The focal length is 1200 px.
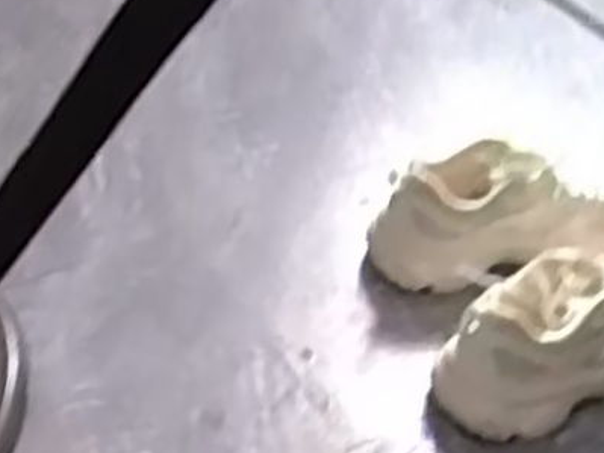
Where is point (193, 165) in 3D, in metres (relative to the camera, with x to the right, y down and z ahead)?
(-0.111, -0.061, 1.215)

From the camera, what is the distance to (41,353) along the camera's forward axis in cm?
99.7

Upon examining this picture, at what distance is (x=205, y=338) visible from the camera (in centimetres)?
101.9

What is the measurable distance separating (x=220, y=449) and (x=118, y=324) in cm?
16.9

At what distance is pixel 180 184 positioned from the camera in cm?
118.6

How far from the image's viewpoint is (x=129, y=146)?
4.087ft

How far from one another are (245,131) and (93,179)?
0.195 meters

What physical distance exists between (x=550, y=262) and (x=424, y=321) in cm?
14.7

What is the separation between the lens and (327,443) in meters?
0.935

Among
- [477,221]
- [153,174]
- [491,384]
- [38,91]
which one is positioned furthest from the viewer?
[38,91]

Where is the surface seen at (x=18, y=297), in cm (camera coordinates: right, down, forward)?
(-24.9, 6.2, 103.7)

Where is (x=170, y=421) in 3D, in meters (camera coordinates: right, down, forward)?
(-0.104, 0.155, 0.945)

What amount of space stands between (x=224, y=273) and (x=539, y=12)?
0.633m

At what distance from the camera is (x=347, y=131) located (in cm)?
129.5

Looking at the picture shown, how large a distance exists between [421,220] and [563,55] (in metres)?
0.424

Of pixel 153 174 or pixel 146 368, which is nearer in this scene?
pixel 146 368

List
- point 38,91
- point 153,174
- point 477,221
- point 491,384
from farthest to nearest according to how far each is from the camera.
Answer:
point 38,91 → point 153,174 → point 477,221 → point 491,384

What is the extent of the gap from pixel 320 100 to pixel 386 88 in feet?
0.245

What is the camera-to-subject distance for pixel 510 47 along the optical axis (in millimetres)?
1439

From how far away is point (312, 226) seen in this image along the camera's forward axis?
3.748ft

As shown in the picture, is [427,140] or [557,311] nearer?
[557,311]

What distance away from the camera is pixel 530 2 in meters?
1.564
